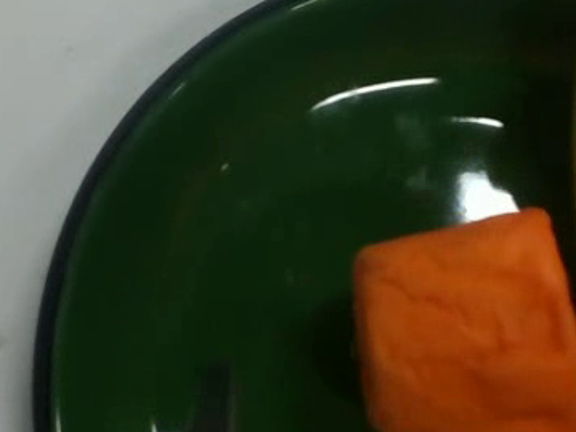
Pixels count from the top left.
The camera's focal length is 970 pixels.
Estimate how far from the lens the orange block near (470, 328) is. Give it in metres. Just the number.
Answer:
0.216
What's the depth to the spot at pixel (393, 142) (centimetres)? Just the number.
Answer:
28.2
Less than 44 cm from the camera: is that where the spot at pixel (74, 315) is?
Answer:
yes
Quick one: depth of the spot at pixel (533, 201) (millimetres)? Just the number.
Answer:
281
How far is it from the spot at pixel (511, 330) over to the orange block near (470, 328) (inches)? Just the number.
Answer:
0.3
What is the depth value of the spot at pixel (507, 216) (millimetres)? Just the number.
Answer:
230
